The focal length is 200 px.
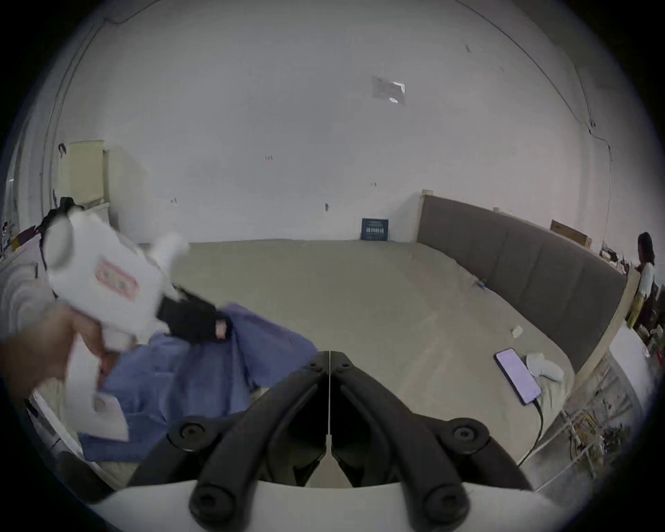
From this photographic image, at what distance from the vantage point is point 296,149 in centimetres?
95.2

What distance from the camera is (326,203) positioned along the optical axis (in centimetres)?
110.4

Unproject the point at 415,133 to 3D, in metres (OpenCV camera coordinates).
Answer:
(0.519, -0.831, 0.984)

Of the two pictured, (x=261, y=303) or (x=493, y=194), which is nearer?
(x=261, y=303)

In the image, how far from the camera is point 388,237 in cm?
124.4

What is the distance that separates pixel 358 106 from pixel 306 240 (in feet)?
2.819

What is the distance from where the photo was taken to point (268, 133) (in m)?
0.887

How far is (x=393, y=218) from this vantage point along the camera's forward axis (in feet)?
3.937

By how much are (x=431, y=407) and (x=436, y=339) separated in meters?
0.183

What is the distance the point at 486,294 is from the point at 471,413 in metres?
0.459

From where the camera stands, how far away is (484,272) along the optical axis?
0.616 meters

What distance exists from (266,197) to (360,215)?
1.859 feet

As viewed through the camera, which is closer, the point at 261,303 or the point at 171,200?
the point at 261,303

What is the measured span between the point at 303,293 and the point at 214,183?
90.0 cm

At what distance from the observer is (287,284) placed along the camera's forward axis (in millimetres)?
624

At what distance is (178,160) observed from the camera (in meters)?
0.834

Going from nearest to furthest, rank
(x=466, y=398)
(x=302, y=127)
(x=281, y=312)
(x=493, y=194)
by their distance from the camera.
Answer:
(x=466, y=398)
(x=281, y=312)
(x=302, y=127)
(x=493, y=194)

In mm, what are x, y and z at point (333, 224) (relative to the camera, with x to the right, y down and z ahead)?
(2, -250, 1161)

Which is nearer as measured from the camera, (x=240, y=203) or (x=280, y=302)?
(x=280, y=302)

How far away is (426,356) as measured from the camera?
1.210 ft

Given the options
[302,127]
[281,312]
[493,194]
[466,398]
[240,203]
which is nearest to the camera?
[466,398]

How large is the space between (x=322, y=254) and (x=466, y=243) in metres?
0.650

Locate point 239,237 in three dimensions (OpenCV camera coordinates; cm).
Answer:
(-56.4, -17.7, 109.9)
